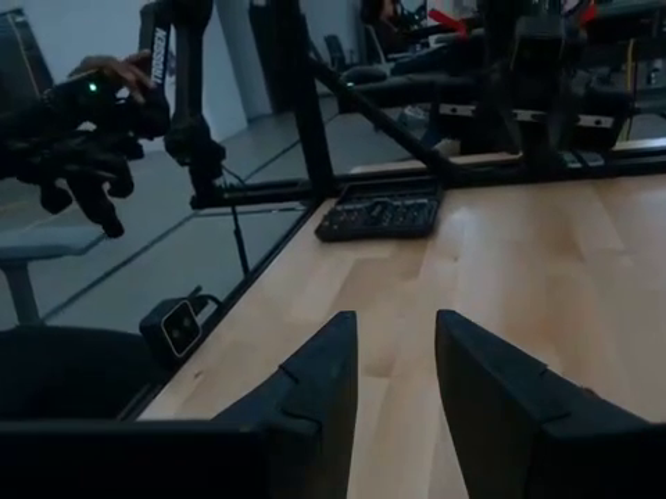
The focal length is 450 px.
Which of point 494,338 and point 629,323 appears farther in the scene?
point 629,323

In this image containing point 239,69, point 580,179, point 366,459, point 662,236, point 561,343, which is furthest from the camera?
point 239,69

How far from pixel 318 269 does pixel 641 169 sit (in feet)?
1.64

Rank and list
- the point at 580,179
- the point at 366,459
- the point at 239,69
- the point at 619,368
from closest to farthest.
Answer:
the point at 366,459 < the point at 619,368 < the point at 580,179 < the point at 239,69

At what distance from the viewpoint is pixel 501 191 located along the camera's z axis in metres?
0.68

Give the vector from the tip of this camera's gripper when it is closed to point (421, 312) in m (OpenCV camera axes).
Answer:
(0.072, 0.043, 0.333)

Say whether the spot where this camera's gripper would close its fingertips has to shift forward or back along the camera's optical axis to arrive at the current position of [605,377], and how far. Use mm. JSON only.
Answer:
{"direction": "forward", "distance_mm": 213}

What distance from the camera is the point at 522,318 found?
0.40 meters

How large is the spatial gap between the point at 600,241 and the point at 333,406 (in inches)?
20.83

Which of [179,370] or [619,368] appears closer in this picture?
[619,368]

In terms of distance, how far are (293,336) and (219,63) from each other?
551.3cm

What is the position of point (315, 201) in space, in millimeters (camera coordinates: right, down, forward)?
(-29, -84, 797)

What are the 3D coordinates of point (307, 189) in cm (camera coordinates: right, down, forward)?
(-4.5, -10.8, 81.0)

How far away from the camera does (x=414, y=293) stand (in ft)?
1.56

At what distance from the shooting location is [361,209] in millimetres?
664

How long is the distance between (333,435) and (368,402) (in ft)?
0.97

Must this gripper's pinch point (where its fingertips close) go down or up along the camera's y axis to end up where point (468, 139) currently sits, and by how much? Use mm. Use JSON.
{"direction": "up", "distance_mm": 138}

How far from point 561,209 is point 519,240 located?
104mm

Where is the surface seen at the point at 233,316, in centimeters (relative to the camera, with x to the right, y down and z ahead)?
(-10.9, 7.4, 50.2)

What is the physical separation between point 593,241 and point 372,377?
315 mm

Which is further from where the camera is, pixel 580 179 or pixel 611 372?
pixel 580 179

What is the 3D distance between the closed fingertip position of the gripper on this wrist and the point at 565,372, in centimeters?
28.9

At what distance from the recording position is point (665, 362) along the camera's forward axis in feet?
1.06

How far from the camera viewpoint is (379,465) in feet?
0.97

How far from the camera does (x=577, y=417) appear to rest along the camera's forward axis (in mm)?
56

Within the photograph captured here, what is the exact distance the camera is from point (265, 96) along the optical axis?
5.68m

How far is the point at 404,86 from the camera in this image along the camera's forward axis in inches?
42.81
